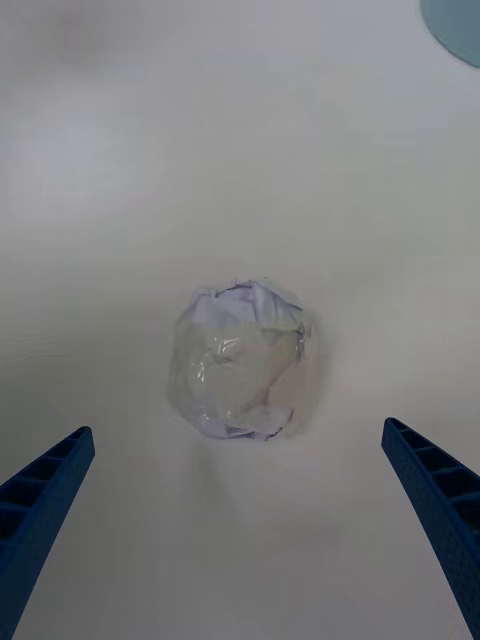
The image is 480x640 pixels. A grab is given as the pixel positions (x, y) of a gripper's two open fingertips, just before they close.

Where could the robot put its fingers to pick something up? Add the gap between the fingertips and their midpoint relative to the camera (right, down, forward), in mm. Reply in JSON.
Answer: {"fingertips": [[157, 402], [324, 325]], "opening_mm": 90, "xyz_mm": [3, 20, 193]}

